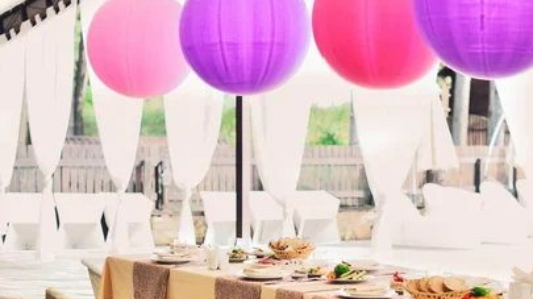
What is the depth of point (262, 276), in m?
5.324
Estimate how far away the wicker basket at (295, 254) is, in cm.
600.8
